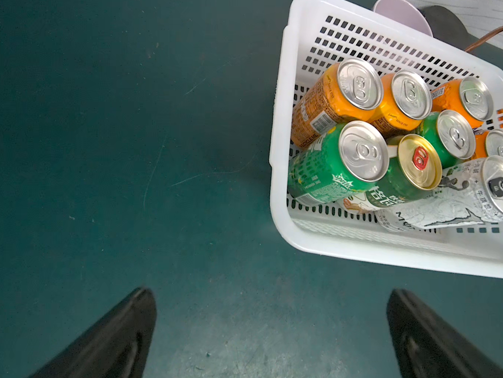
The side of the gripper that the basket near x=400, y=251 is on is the right.
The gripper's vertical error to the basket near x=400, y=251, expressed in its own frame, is 0.081 meters down.
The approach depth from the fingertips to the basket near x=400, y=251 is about 0.105 meters.
